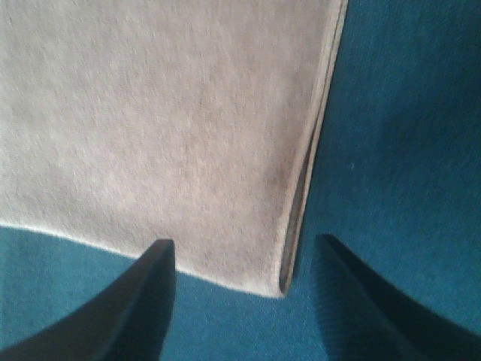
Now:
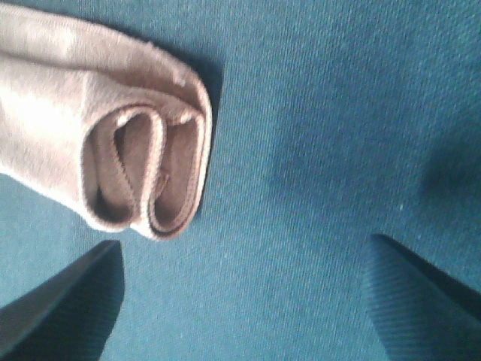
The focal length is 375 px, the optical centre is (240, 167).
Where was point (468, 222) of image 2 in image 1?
[406, 176]
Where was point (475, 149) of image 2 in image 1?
[414, 113]
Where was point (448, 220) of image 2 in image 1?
[390, 176]
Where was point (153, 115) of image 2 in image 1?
moved
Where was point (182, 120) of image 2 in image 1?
moved
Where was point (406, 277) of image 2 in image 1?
on the gripper
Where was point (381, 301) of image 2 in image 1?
on the gripper
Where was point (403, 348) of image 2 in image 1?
on the gripper
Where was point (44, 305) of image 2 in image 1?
on the gripper
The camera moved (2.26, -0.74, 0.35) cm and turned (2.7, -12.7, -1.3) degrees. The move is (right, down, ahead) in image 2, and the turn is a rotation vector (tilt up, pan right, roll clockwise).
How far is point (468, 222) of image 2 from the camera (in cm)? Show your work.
Same point in image 1: (406, 176)
Lens distortion: small
With the camera's turn undone = (406, 176) rotated by (-2.7, 12.7, 1.3) degrees = (518, 202)
Disparity in x = 518 − 468 = 50 px
Pixels from centre = 518 − 240 = 278 px
Depth = (focal length × move right − pixels from centre × move ahead) / disparity = (375 × 2.26 − 278 × 0.35) / 50 = (847.5 − 97.3) / 50 = 750.2 / 50 = 15.0 cm
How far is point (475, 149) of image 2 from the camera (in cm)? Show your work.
Same point in image 1: (414, 113)
Lens distortion: small
With the camera's turn undone = (414, 113) rotated by (-2.7, 12.7, 1.3) degrees = (528, 130)
Disparity in x = 528 − 475 = 53 px
Pixels from centre = 528 − 240 = 288 px
Depth = (focal length × move right − pixels from centre × move ahead) / disparity = (375 × 2.26 − 288 × 0.35) / 53 = (847.5 − 100.8) / 53 = 746.7 / 53 = 14.1 cm
